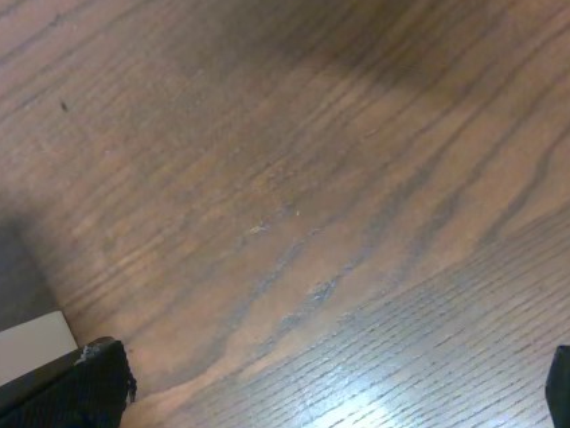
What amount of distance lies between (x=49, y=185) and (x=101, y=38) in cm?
8.6

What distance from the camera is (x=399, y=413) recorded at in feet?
0.706

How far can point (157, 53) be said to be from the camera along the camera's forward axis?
23.7cm

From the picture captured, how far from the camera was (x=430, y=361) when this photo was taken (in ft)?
0.688

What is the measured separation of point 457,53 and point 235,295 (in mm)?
163

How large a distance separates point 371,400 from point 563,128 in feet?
0.531

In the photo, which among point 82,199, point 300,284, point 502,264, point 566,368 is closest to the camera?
point 566,368

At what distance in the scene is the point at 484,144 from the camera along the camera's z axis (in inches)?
7.76

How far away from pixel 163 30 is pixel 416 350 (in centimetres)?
20.9

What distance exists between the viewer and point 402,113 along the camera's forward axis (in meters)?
0.206

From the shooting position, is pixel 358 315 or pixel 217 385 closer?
pixel 358 315

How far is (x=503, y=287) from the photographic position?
199 mm

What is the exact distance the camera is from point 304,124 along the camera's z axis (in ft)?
0.718

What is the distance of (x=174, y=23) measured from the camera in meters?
0.234

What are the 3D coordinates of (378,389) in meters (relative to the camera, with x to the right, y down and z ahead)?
(0.048, 0.090, 0.217)

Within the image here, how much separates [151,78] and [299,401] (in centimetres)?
18.7

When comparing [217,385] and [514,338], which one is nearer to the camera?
[514,338]

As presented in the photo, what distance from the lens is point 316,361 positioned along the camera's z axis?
0.225 m

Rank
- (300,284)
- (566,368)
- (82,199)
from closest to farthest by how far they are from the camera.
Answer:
(566,368)
(300,284)
(82,199)

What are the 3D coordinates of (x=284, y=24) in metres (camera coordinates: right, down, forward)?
(0.000, -0.094, 0.219)

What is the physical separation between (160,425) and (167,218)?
0.382ft

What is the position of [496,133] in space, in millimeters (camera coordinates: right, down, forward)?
(99, -38, 195)

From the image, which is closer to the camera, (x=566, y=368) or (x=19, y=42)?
(x=566, y=368)
